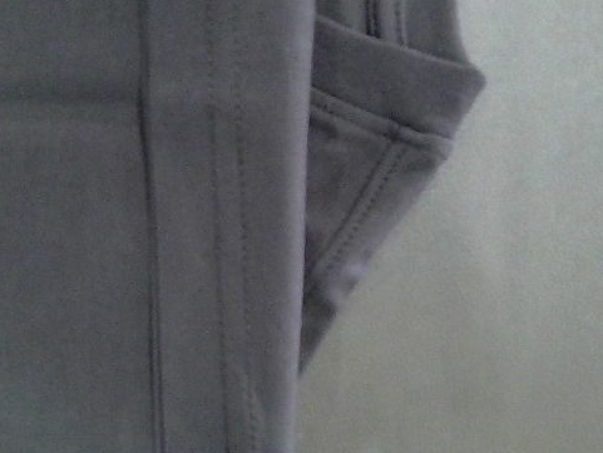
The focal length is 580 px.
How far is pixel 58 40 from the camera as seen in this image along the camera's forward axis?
133mm

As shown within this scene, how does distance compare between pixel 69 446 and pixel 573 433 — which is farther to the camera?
pixel 573 433

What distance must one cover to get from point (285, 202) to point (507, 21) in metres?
0.078

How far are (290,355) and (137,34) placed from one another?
84 millimetres

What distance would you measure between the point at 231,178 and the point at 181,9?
40mm

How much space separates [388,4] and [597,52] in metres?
0.062

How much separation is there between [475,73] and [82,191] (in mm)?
100

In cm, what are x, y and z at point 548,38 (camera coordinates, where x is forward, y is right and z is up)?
(16.1, 6.6, 5.0)

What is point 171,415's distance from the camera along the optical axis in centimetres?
13.5

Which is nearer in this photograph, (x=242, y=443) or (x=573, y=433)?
(x=242, y=443)

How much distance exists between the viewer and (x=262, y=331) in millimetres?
136

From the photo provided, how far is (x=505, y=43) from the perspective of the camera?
6.22 inches

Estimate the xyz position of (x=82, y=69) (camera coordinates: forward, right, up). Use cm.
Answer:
(13.4, -5.1, 3.7)

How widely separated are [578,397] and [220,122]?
12.2cm

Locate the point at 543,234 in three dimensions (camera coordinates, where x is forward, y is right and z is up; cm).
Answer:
(16.0, 6.5, -0.2)

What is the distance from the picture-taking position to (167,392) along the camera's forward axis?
0.135 m

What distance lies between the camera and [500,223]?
0.518 feet

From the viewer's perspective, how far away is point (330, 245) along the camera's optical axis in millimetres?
144

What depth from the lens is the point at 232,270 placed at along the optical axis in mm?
136

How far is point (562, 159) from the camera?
0.161 metres
